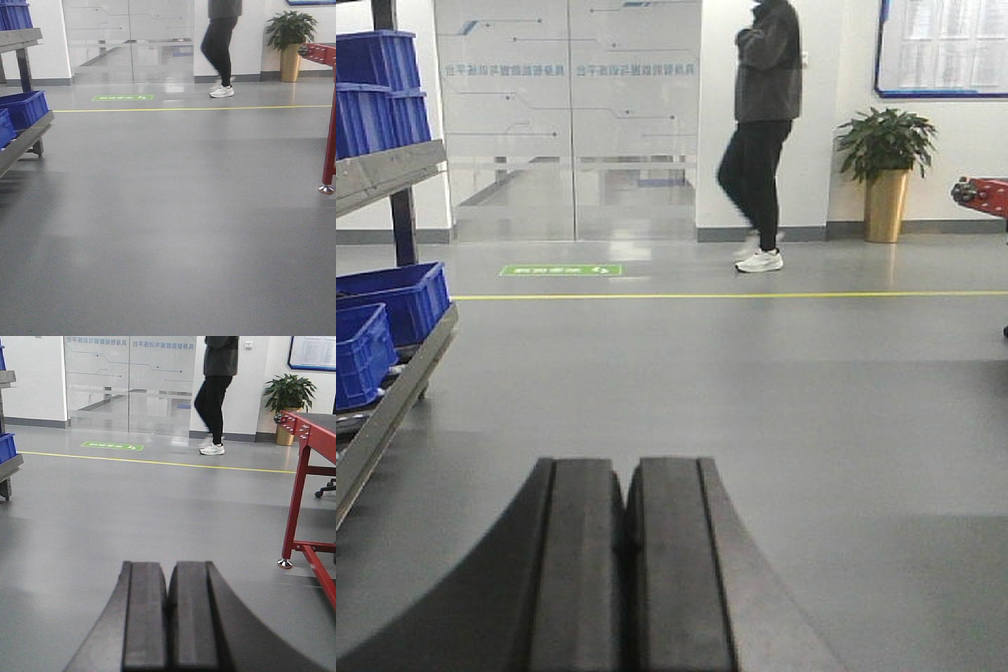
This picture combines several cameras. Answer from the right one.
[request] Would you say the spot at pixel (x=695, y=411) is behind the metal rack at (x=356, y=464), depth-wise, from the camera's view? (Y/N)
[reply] Y
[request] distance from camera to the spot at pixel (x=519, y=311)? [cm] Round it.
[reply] approx. 338 cm
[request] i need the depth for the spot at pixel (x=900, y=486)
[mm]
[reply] approx. 1933 mm
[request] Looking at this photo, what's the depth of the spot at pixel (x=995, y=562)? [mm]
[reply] approx. 1648 mm
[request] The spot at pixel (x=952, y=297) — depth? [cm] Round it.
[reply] approx. 367 cm
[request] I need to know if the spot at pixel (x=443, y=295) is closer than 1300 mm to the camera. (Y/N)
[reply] N
